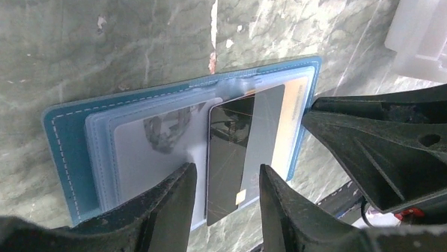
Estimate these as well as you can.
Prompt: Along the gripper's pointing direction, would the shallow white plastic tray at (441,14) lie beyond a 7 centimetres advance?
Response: yes

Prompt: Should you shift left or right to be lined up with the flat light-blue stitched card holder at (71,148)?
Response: left

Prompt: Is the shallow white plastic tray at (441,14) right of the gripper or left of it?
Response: right

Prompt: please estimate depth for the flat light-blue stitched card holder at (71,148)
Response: about 11.6 centimetres

